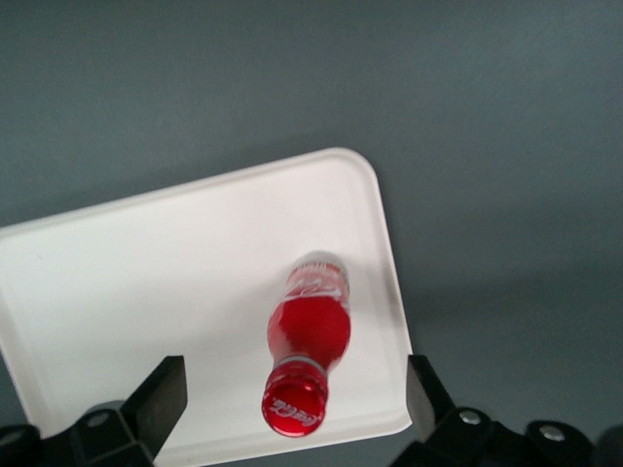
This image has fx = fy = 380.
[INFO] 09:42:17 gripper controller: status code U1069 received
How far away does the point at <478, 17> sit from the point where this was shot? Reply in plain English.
Around 288 millimeters.

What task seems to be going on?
The gripper seems to be picking up or placing a bottle on a tray.

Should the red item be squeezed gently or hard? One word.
Gently

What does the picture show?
A small red Coca-Cola bottle lies on a white tray on a dark grey-green surface, with black gripper fingers at the bottom edge.

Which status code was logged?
The logged status code was U1069.

